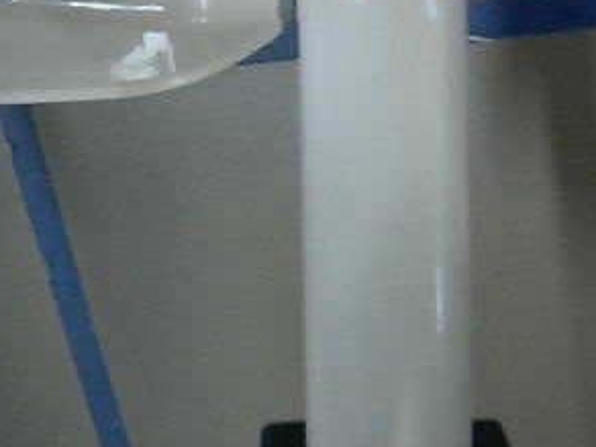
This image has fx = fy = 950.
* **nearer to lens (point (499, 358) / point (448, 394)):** point (448, 394)
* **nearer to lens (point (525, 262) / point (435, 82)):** point (435, 82)
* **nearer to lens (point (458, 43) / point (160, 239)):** point (458, 43)
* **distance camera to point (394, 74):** 12.5 centimeters
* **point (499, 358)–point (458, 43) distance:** 14.0 centimeters
